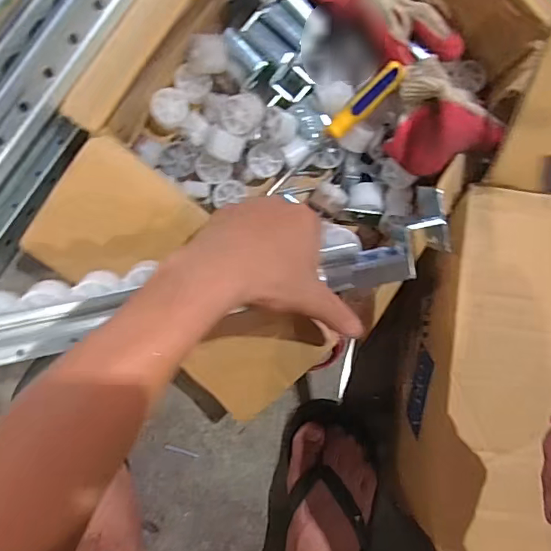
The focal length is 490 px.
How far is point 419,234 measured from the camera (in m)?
0.42

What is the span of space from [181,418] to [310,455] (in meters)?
0.14

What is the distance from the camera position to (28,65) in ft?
1.35

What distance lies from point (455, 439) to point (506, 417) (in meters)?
0.05

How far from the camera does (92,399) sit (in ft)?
0.80

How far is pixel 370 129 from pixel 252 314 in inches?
8.60

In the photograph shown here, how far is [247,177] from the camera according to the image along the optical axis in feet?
1.64

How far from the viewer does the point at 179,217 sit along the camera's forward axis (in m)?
0.42

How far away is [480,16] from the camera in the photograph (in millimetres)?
463

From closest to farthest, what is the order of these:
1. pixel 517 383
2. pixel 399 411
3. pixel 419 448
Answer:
pixel 517 383 → pixel 419 448 → pixel 399 411

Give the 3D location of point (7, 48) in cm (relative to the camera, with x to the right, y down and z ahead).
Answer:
(-22.0, -18.7, 41.3)

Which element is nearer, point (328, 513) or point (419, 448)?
point (419, 448)

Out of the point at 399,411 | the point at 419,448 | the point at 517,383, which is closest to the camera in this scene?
the point at 517,383

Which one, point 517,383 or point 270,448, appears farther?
point 270,448

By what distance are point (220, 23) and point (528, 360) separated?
1.376 ft

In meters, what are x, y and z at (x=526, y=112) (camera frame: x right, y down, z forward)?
(0.195, -0.127, 0.370)

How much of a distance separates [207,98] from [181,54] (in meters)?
0.05

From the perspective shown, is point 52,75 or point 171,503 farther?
point 171,503

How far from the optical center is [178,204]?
1.368ft

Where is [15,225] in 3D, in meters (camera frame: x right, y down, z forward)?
(-0.243, -0.047, 0.472)

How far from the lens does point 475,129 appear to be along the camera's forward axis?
39.8cm

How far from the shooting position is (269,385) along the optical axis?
1.472 feet

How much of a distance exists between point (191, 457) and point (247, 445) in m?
0.06
